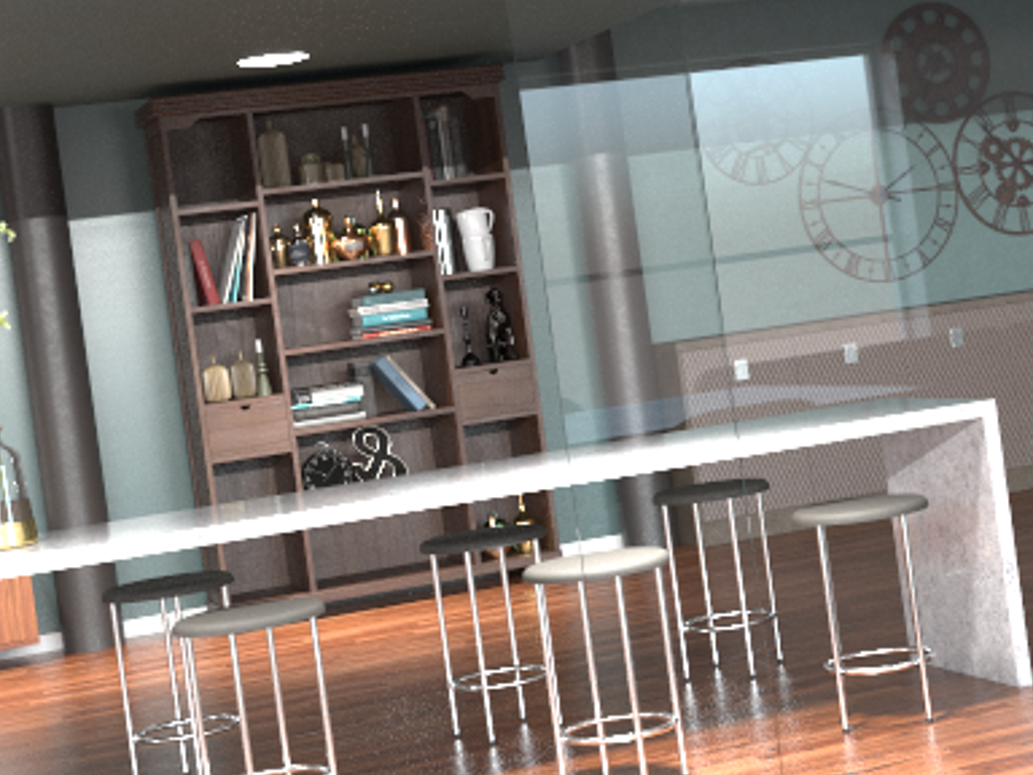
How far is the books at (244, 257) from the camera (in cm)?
899.1
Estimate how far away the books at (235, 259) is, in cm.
898.0
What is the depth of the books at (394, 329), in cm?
919.5
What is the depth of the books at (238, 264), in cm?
898.4
